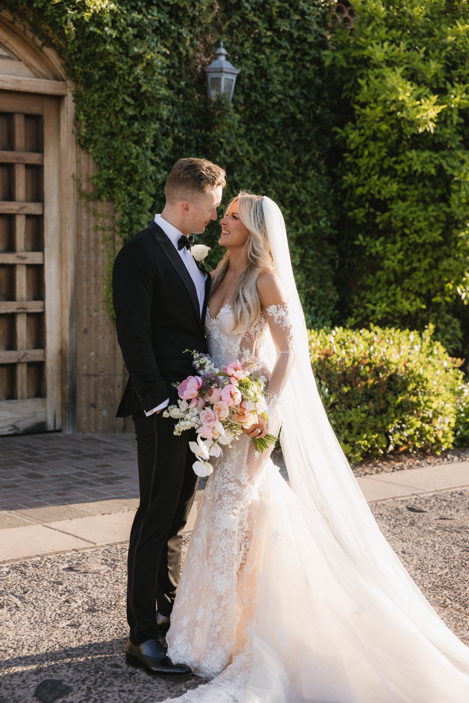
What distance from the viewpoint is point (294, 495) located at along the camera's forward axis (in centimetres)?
330

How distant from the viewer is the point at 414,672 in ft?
9.37

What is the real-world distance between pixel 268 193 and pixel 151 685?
245 inches

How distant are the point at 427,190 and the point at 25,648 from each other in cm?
680

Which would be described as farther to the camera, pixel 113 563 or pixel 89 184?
pixel 89 184

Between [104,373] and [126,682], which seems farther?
[104,373]

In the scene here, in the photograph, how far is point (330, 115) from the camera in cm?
880

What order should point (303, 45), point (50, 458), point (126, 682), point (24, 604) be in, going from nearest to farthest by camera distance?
point (126, 682) → point (24, 604) → point (50, 458) → point (303, 45)

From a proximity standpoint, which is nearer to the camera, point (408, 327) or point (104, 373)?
point (104, 373)

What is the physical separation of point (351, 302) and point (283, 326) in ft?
19.9

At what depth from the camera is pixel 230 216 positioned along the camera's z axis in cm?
335

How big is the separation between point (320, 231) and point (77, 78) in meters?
3.35

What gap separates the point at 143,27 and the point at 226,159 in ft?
5.06

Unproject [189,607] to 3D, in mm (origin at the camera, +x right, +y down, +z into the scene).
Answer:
(-191, 1083, 3154)

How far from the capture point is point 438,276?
8.62 metres

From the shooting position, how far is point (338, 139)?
8.98 m

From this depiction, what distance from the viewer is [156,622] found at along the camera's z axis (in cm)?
313

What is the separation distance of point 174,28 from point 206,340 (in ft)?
16.5

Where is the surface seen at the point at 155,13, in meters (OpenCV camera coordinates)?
(-0.74, -3.16, 6.99)

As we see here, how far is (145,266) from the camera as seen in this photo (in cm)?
300

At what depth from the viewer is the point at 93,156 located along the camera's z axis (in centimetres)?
712

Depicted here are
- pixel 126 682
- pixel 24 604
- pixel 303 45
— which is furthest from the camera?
pixel 303 45

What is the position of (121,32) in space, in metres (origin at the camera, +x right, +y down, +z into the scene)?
(-1.03, -2.91, 6.82)
